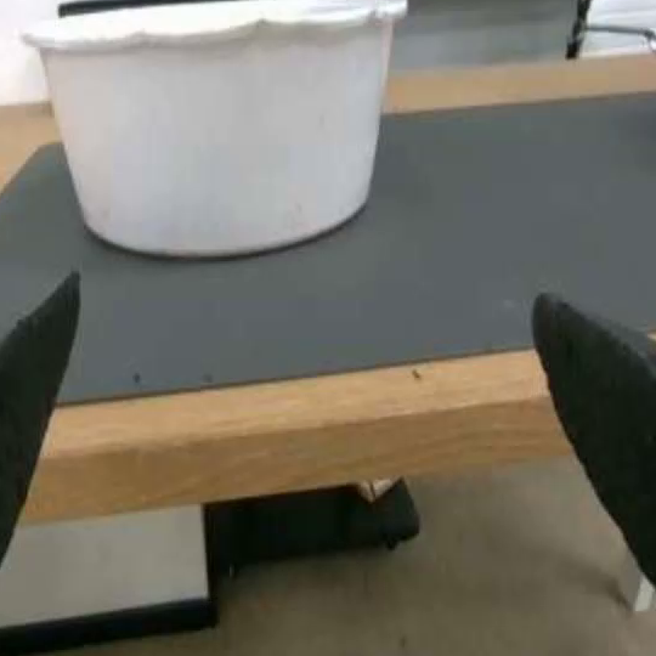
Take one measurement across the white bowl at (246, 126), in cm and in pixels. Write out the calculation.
Real span: about 18.2 cm
Edge pixels: (61, 136), (378, 120)
Apparent span = sqrt((378 - 61)^2 + (136 - 120)^2) = 317 px
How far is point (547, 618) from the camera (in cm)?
111.2
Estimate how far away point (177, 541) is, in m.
1.081
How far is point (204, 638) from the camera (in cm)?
111.8
